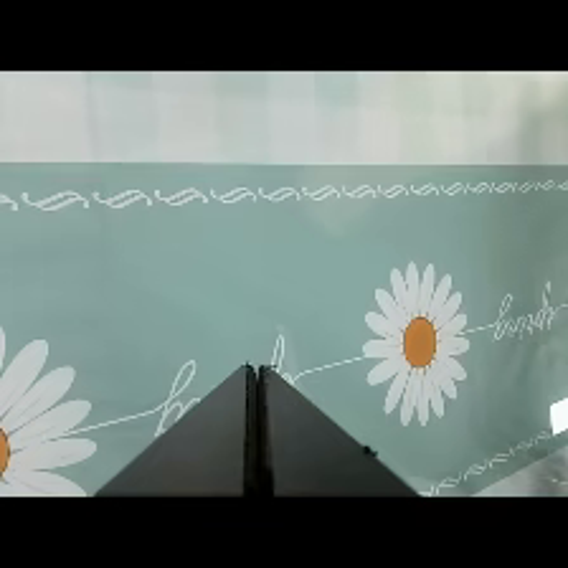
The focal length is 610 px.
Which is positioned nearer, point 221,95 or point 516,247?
point 221,95

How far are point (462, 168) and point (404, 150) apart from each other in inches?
2.67

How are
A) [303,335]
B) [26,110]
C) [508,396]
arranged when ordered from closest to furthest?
[26,110], [303,335], [508,396]

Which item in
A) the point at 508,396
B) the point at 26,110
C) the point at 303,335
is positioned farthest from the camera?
the point at 508,396

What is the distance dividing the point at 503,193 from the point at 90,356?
373 millimetres

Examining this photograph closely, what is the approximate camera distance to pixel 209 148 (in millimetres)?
343

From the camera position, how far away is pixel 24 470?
11.16 inches

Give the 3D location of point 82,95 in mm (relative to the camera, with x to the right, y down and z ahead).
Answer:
(-90, -98, 301)

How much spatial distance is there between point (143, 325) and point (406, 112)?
0.254 metres

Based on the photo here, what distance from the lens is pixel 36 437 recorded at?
287mm

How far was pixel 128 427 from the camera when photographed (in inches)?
12.35

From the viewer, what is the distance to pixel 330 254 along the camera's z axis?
0.397 meters

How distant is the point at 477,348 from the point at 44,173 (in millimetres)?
355

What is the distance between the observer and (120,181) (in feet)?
1.025

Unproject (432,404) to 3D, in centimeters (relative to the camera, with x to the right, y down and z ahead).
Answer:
(12.5, 8.3, 45.5)

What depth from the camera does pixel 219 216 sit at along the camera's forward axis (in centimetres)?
34.7

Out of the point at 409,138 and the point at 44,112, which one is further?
the point at 409,138

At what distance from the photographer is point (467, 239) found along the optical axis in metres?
0.482

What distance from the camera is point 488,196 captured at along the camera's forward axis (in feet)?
1.634

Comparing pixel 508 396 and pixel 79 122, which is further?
pixel 508 396

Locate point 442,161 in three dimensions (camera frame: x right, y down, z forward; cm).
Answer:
(13.5, -10.1, 46.3)

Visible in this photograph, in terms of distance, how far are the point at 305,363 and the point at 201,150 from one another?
0.144m
